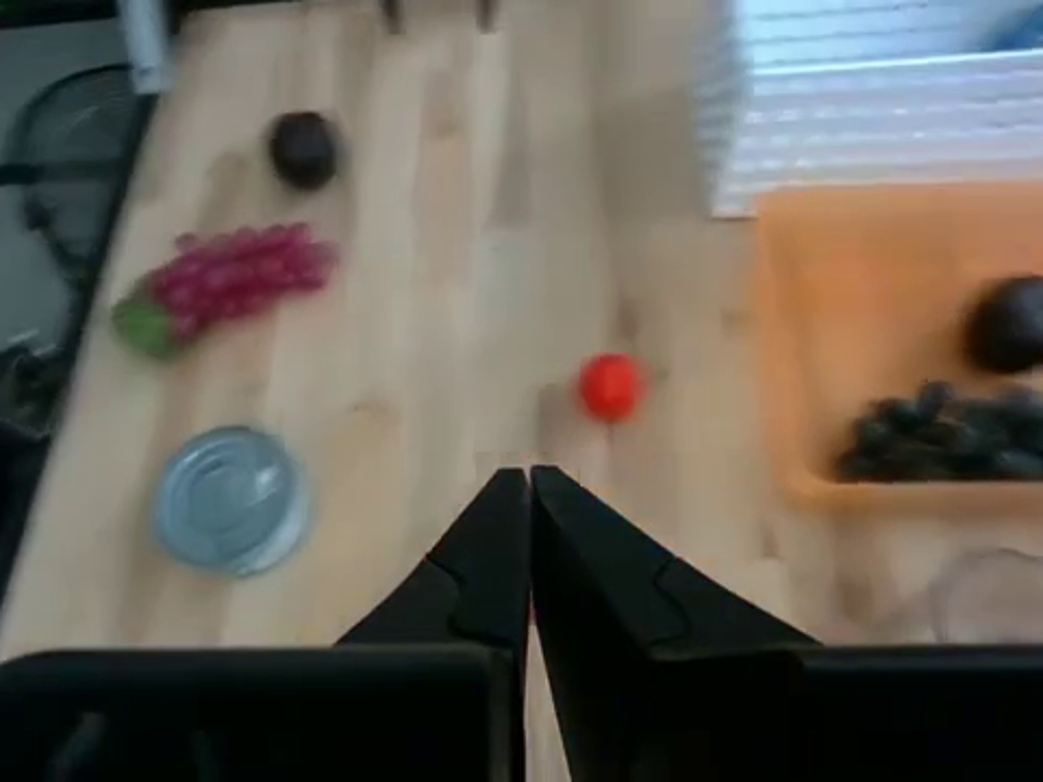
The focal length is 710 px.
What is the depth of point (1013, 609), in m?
0.359
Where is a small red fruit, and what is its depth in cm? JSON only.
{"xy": [609, 383], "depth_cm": 40.3}
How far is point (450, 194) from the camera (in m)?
0.527
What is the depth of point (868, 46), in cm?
51.7
